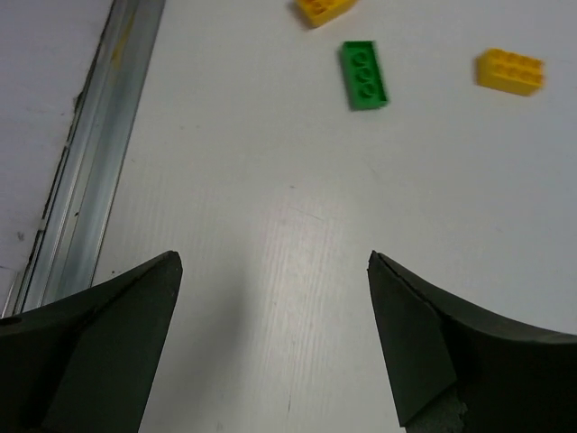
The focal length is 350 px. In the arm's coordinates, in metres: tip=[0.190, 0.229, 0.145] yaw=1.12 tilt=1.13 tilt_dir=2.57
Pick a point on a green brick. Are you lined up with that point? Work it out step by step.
Green brick: at (365, 85)
Spot straight below the gripper: (238, 279)
Gap right in the picture: about 0.105 m
Gap up in the picture: about 0.178 m
Picture right, in the arm's axes = (cos(yaw), sin(yaw)) = (cos(1.12), sin(1.12)) = (0.436, 0.900)
Picture up, in the arm's axes = (-sin(yaw), cos(yaw)) = (-0.900, 0.436)
Move = gap right * picture right + gap up * picture up = 0.105 * (0.436, 0.900) + 0.178 * (-0.900, 0.436) = (-0.114, 0.172) m
Target = tip + move = (0.190, 0.229) + (-0.114, 0.172) = (0.076, 0.401) m
Length of the move = sqrt((-0.114)^2 + 0.172^2) = 0.206 m
Lined up (within 0.02 m)? 0.206 >= 0.02, so no
